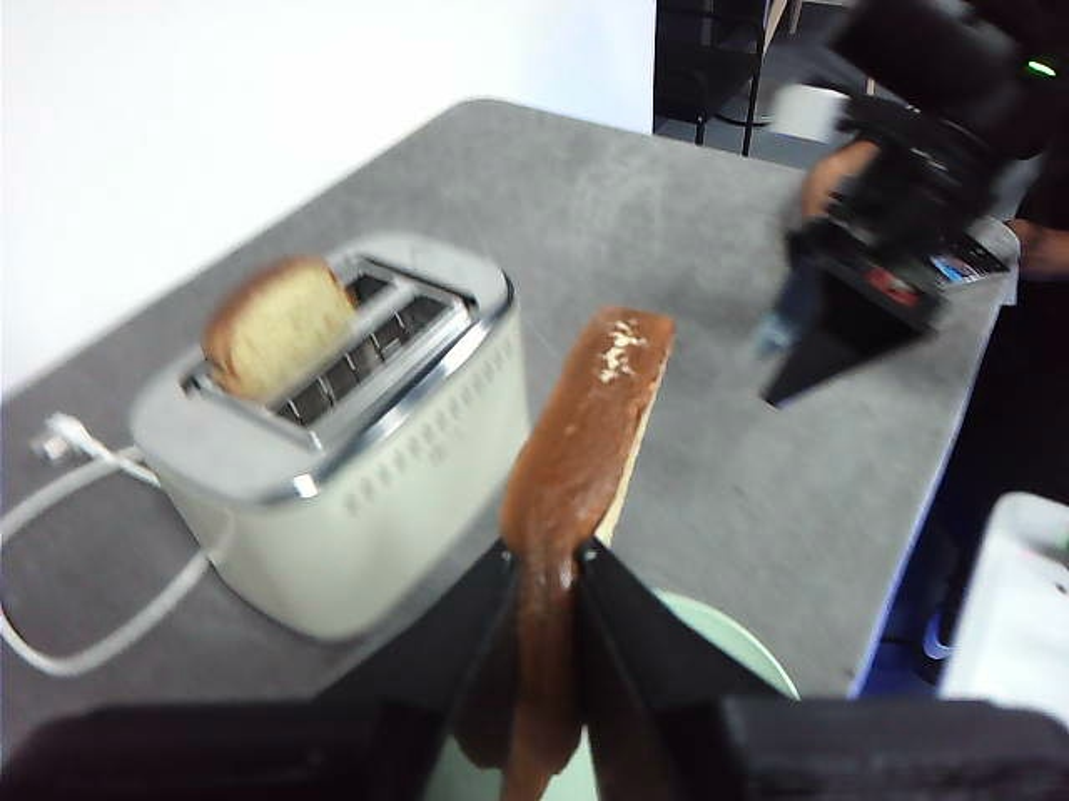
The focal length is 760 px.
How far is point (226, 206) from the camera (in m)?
0.89
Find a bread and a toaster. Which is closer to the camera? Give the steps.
Bread: pixel (288, 316), depth ≈ 48.5 cm
Toaster: pixel (324, 493), depth ≈ 41.9 cm
Depths: 41.9 < 48.5
Closer: toaster
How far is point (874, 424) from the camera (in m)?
0.66
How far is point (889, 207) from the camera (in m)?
0.37
